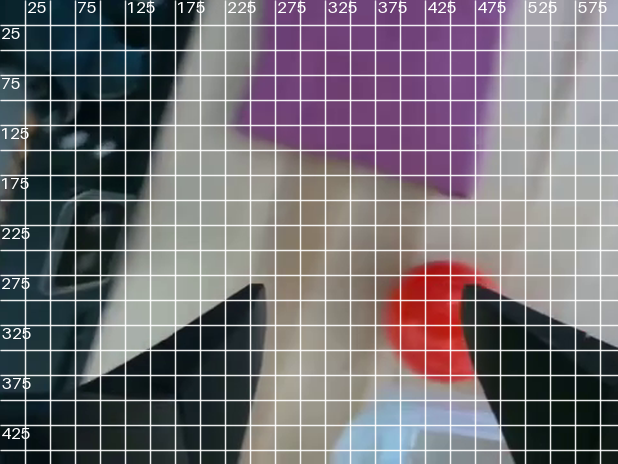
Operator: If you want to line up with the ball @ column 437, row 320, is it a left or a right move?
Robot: right
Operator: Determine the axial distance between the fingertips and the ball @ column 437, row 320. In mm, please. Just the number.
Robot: 61
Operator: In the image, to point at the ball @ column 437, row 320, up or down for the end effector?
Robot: down
